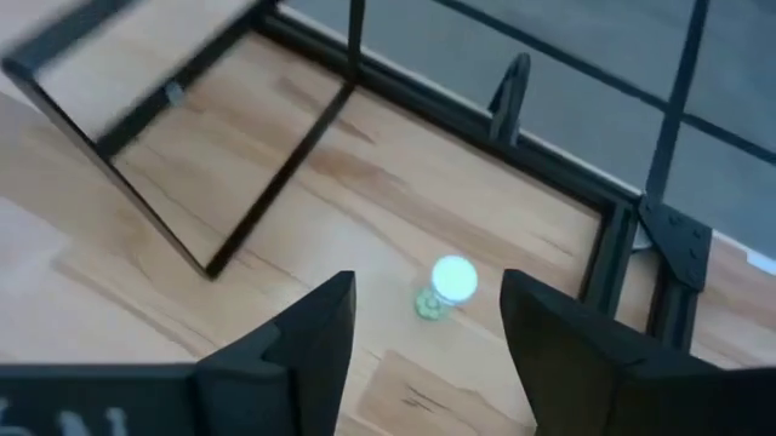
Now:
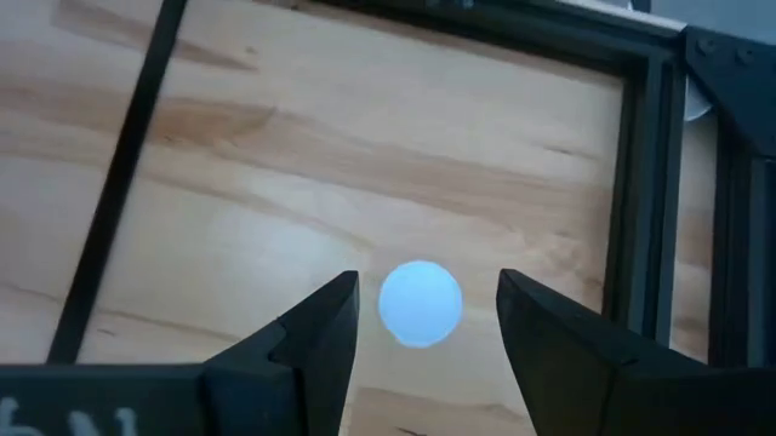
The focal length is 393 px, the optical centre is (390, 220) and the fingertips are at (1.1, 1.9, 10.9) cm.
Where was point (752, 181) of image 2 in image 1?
[672, 296]
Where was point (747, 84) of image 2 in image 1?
[674, 236]
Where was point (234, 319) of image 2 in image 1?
[319, 279]
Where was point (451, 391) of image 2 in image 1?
[447, 372]
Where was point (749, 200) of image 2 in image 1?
[669, 308]
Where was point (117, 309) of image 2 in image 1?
[254, 251]
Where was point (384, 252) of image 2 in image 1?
[428, 270]
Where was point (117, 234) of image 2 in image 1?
[268, 208]
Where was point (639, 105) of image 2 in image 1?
[606, 231]
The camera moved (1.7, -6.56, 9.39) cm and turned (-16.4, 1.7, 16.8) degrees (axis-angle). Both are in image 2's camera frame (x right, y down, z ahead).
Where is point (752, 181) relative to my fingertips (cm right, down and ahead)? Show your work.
Match in image 1: (672, 296)
Lens distortion: small
Corrected for the turn = (672, 296) rotated by (16.4, -1.7, -16.8) degrees = (652, 101)
Disparity in x = 652 - 752 = -100 px
Pixels from centre = 652 - 390 = 262 px
Depth = (focal length · move right - pixels from centre · move ahead) / disparity = (393 · 1.7 - 262 · 9.39) / (-100) = (668.1 - 2460.18) / (-100) = -1792.08 / (-100) = 17.9 cm
Right of the camera ≈ 16.7 cm
Down from the camera ≈ -1.8 cm
Offset = (right, down, depth) - fingertips = (16.7, -1.8, 17.9) - (1.1, 1.9, 10.9) = (15.6, -3.7, 7.0) cm
Between the fingers? no
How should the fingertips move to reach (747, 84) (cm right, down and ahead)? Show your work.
Match in image 1: (674, 236)
Lens distortion: small
Corrected for the turn = (674, 236) rotated by (16.4, -1.7, -16.8) degrees = (649, 38)
Disparity in x = 649 - 747 = -98 px
Pixels from centre = 649 - 390 = 259 px
Depth = (focal length · move right - pixels from centre · move ahead) / disparity = (393 · 1.7 - 259 · 9.39) / (-98) = (668.1 - 2432.01) / (-98) = -1763.91 / (-98) = 18.0 cm
Right of the camera ≈ 16.6 cm
Down from the camera ≈ -6.3 cm
Offset = (right, down, depth) - fingertips = (16.6, -6.3, 18.0) - (1.1, 1.9, 10.9) = (15.5, -8.2, 7.1) cm
Between the fingers? no
